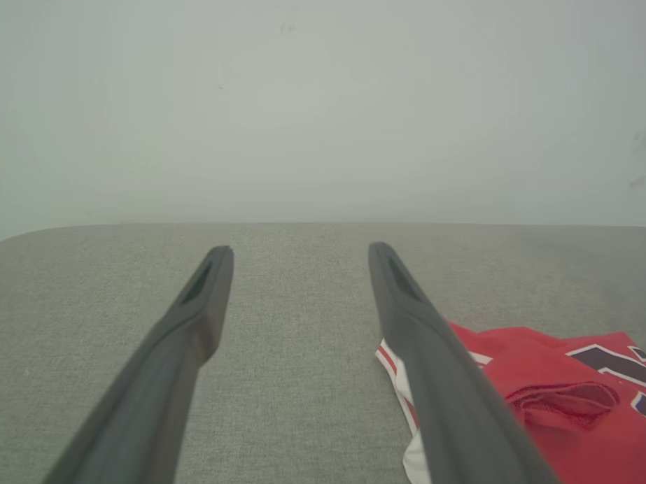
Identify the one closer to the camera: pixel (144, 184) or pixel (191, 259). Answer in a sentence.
When pixel (144, 184) and pixel (191, 259) are compared by distance to the camera, the closer is pixel (191, 259).
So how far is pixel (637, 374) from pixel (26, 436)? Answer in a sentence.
Taking depth into account, pixel (637, 374) and pixel (26, 436) are 42.0 cm apart.
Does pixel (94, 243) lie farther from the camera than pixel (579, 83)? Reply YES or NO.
NO
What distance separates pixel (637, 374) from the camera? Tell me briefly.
The depth of pixel (637, 374) is 24.6 cm.
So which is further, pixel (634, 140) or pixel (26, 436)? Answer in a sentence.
Comparing how far pixel (634, 140) and pixel (26, 436) are from the camera, the farther is pixel (634, 140).
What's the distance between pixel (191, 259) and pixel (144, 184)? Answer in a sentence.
The direct distance between pixel (191, 259) and pixel (144, 184) works out to 32.3 cm.
